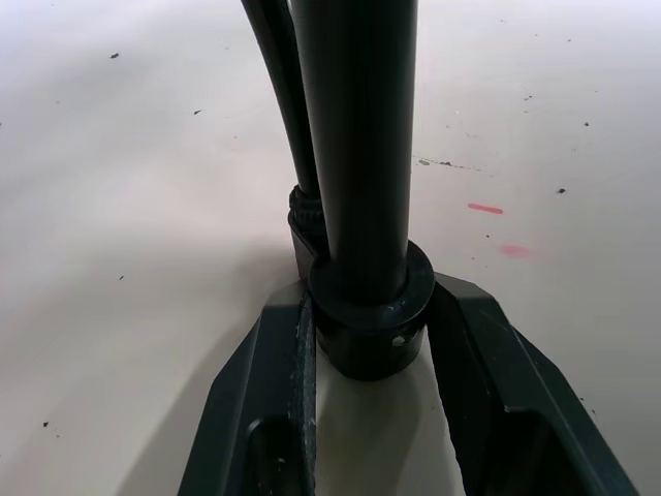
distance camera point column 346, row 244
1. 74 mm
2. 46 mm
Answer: 1. 74 mm
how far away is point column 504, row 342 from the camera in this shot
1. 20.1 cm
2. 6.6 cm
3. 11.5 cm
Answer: 2. 6.6 cm
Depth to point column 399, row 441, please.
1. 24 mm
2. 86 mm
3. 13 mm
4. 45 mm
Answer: 2. 86 mm
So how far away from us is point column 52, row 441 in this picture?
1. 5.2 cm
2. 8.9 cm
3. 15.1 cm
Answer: 2. 8.9 cm
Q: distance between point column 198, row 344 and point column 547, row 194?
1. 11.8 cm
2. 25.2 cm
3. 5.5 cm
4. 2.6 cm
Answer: 1. 11.8 cm
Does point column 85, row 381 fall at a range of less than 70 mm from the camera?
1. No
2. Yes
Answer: 1. No
